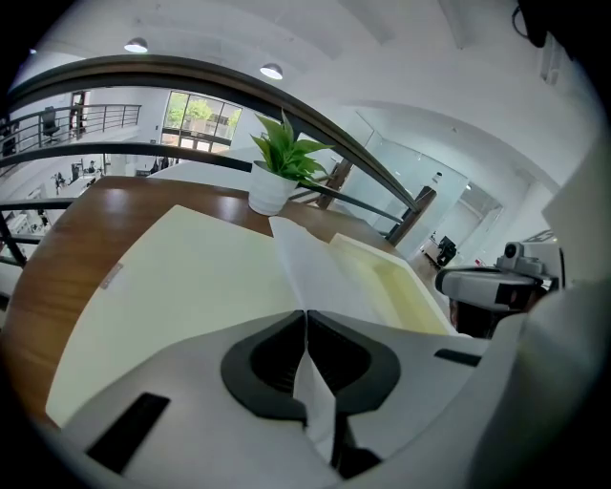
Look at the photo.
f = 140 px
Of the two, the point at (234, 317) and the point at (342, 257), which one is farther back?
The point at (342, 257) lies farther out.

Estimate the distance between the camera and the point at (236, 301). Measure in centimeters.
Its depth is about 14.8 centimetres.

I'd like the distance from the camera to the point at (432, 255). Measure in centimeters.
That's 390.8 centimetres.

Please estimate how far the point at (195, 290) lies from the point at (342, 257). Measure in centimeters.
Straight line: 25.5 centimetres.

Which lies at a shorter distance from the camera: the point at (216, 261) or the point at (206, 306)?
The point at (206, 306) sits closer.

